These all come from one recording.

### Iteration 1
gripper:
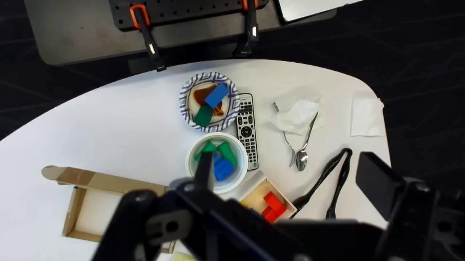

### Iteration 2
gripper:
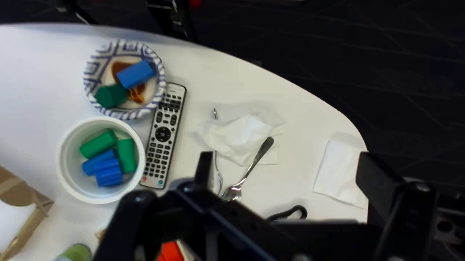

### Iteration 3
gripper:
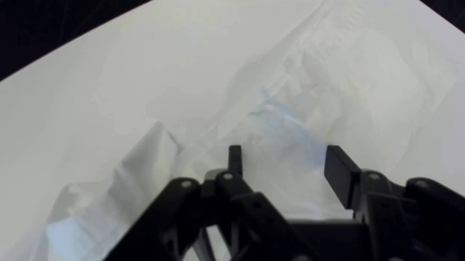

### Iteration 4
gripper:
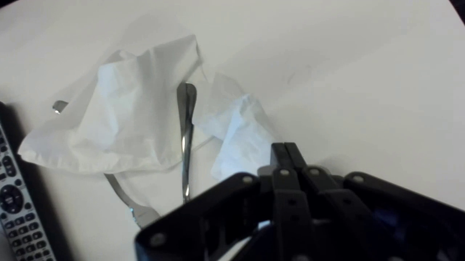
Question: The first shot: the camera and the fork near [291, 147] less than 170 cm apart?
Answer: yes

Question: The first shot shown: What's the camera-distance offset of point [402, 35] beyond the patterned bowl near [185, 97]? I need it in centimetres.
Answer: 98.6

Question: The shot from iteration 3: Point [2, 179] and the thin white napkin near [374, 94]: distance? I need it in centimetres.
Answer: 26.3

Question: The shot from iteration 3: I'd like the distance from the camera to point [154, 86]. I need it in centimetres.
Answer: 18.5

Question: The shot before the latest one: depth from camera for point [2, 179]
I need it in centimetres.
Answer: 17.7

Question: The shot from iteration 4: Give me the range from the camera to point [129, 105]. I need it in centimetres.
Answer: 20.9

